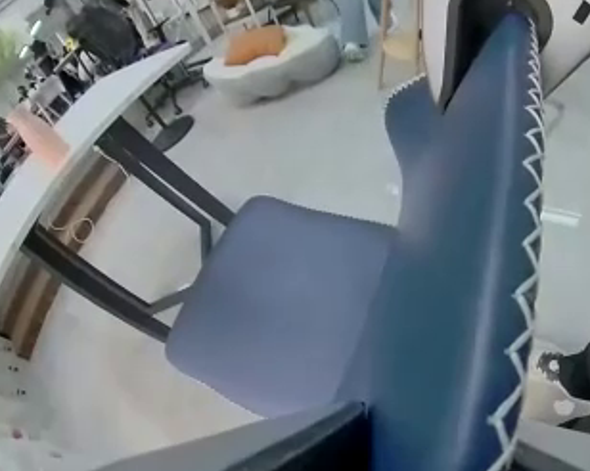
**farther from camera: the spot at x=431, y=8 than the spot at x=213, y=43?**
No.

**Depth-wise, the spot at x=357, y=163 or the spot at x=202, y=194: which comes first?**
Checking the spot at x=357, y=163 against the spot at x=202, y=194, the one with less depth is the spot at x=202, y=194.

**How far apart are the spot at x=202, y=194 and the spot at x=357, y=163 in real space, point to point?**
Measured in 3D, the distance from the spot at x=202, y=194 to the spot at x=357, y=163 is 68.1 cm.

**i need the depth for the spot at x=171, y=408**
In this image, the depth of the spot at x=171, y=408 is roughly 100.1 cm.

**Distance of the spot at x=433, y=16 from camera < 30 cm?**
Yes.

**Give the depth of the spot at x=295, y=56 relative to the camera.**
The spot at x=295, y=56 appears at a camera distance of 165.3 cm.

